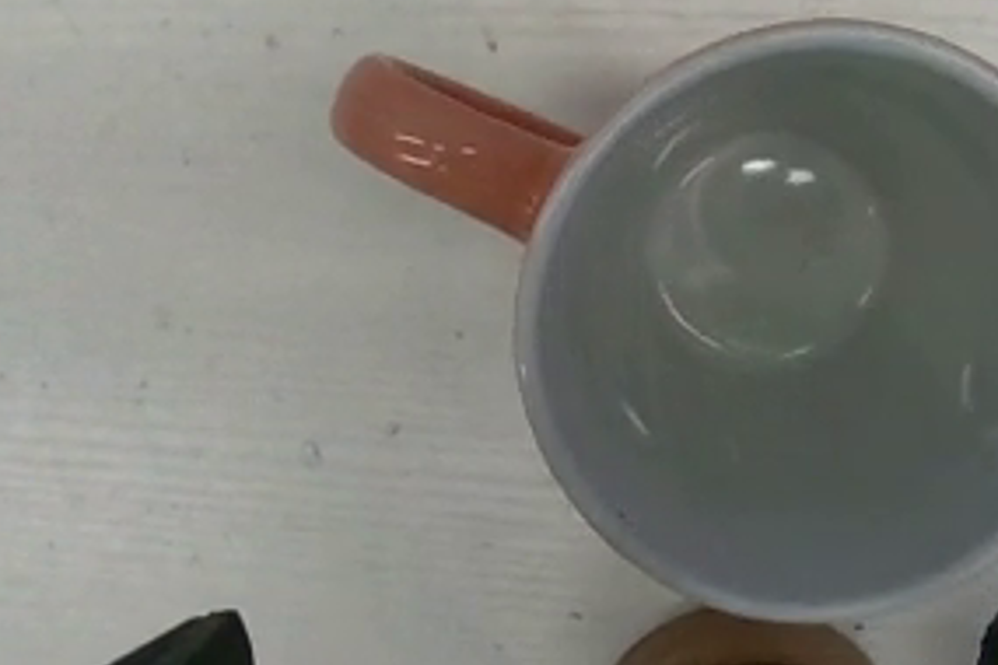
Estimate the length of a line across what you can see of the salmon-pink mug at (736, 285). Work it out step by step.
Actual size ≈ 7.7 cm
Edges: (717, 47), (763, 619)
Size in pixels = √((763 - 717)² + (619 - 47)²) = 574 px
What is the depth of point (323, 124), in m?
0.279
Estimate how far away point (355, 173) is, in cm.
28.1
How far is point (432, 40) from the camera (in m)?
0.274
